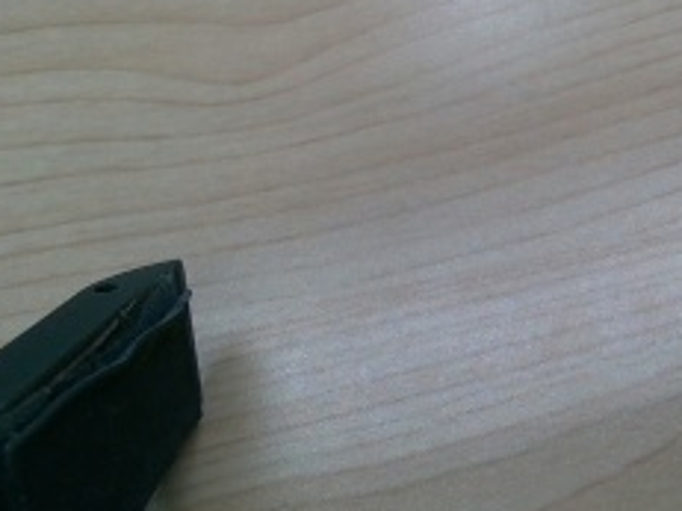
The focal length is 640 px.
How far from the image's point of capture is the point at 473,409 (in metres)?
0.096

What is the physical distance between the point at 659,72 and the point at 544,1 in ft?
0.092

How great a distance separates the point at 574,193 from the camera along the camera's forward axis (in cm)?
10.9

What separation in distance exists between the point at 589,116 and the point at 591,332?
42 mm

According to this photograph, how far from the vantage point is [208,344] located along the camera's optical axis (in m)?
0.108

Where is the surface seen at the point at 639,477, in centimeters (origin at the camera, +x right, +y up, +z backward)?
(4.4, -3.3, -8.7)

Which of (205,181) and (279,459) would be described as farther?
(205,181)

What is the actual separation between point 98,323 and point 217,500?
38mm

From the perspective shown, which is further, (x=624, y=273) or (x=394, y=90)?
(x=394, y=90)

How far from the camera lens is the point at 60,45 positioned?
0.140 metres

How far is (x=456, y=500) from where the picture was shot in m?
0.091

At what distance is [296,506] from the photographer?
9.5 cm

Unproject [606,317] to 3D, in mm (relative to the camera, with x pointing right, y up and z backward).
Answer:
(43, -10, -98)

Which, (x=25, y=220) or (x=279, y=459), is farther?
(x=25, y=220)

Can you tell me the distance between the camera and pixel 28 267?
11.9cm

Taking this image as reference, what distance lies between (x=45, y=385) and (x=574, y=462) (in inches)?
2.73

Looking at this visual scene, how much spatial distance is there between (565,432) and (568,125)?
0.185 feet

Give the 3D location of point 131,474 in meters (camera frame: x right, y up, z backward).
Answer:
(-0.023, -0.024, -0.075)

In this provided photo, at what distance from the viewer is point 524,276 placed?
0.104 m

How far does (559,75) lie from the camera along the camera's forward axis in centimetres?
11.9

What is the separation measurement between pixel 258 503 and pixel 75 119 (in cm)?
8.0
